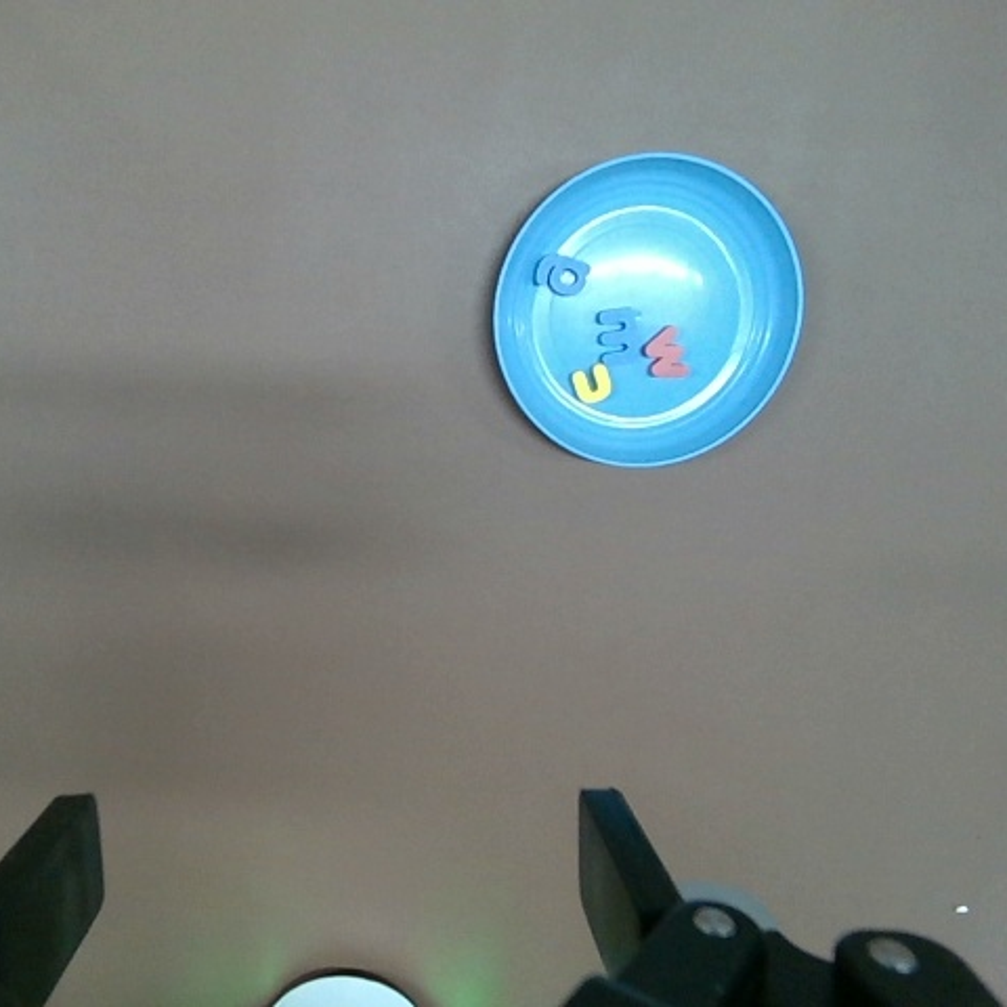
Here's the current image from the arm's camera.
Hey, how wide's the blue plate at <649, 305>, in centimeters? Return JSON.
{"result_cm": 19.5}
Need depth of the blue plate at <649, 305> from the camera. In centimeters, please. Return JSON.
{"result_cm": 53.2}
